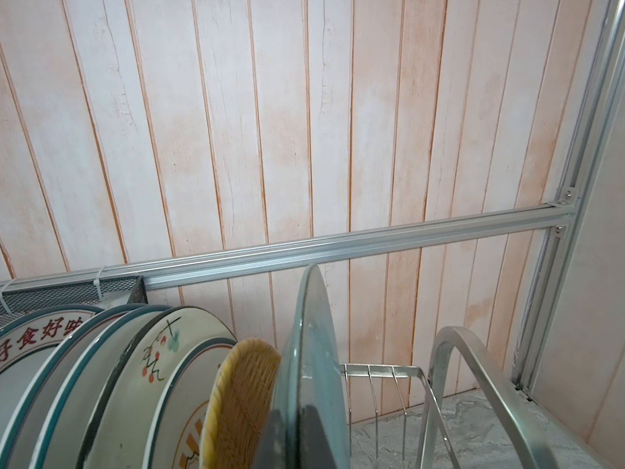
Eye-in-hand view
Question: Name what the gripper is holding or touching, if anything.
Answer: Apparently a pale blue-green plate.

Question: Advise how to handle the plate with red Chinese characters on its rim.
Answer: Grip the rim gently and avoid knocking neighbouring plates.

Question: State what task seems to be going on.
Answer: Placing or removing dishes at a rack.

Question: Checking: how far is the spot @ (512, 415) from my camera right now?
Answer: About 17.6 cm

